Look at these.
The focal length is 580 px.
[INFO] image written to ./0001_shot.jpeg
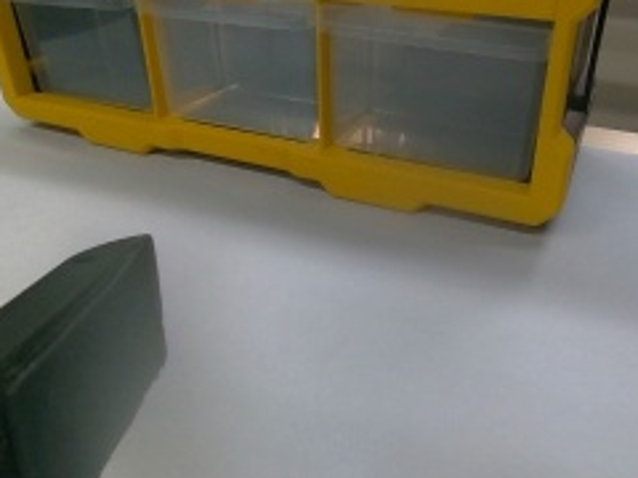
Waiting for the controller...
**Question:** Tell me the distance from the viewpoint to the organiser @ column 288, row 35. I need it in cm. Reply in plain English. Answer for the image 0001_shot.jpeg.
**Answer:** Approximately 31.6 cm.

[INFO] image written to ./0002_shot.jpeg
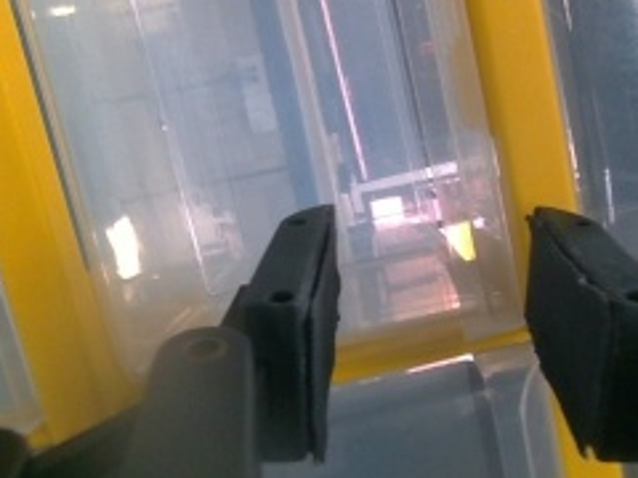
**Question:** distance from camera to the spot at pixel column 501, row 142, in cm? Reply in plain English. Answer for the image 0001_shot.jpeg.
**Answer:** Depth: 28.5 cm.

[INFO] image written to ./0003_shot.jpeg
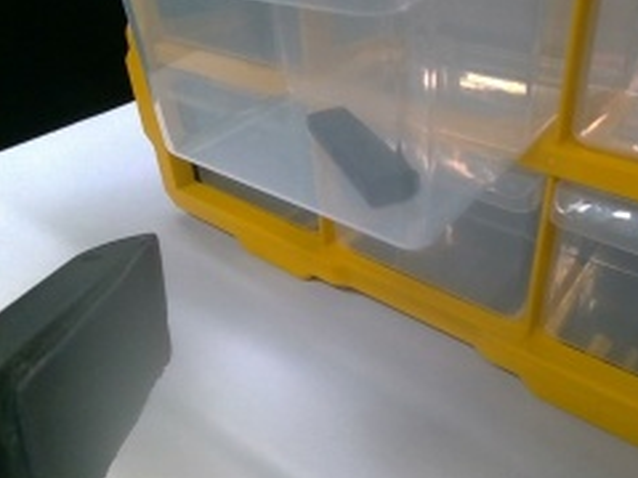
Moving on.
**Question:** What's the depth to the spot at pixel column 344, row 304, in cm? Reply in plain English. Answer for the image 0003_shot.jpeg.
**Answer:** About 31.7 cm.

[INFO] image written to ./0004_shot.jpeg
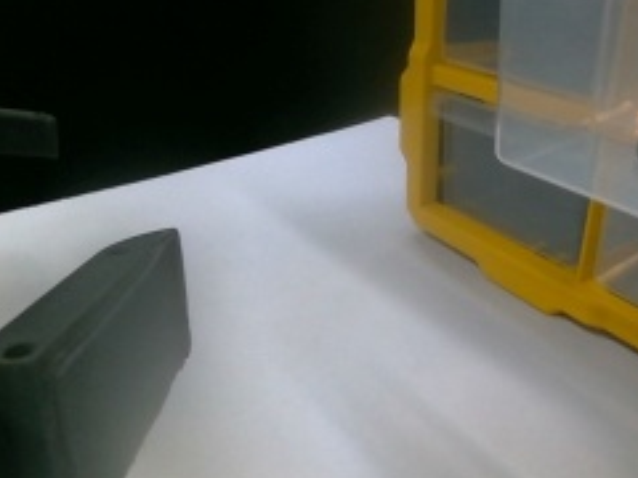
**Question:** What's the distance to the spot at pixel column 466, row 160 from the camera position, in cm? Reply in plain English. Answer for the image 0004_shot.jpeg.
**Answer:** It's 35.2 cm away.

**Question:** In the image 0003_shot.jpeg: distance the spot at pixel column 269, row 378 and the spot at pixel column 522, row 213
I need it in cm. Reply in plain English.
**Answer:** Close to 14.0 cm.

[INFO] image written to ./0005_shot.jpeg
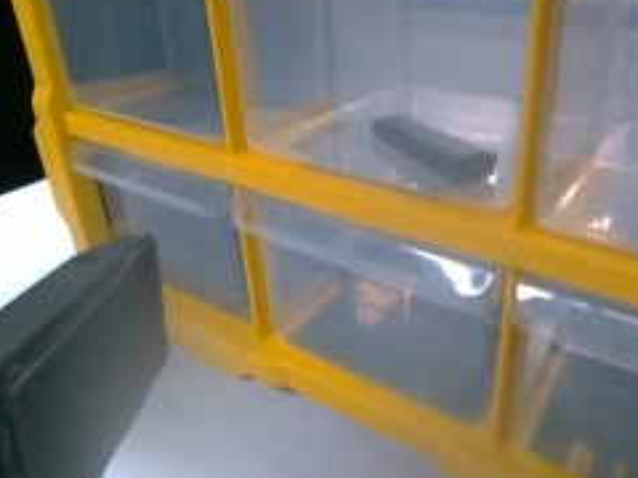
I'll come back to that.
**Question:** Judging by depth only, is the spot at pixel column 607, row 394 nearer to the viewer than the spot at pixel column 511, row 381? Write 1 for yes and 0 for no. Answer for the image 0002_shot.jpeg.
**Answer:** 1

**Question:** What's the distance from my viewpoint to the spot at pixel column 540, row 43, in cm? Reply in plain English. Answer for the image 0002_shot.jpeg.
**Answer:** The spot at pixel column 540, row 43 sits about 9.9 cm away.

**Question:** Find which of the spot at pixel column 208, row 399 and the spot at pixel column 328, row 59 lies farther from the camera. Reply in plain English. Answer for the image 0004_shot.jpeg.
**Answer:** My answer is the spot at pixel column 328, row 59.

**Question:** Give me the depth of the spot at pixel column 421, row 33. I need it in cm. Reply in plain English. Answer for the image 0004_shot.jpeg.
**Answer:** That's 33.9 cm.

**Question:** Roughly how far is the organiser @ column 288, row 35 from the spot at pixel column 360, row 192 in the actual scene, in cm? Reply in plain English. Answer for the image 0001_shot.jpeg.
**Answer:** Just about 9.4 cm.

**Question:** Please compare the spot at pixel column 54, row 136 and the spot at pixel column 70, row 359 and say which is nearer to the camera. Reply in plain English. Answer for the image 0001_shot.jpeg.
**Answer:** The spot at pixel column 70, row 359 is nearer the lens.

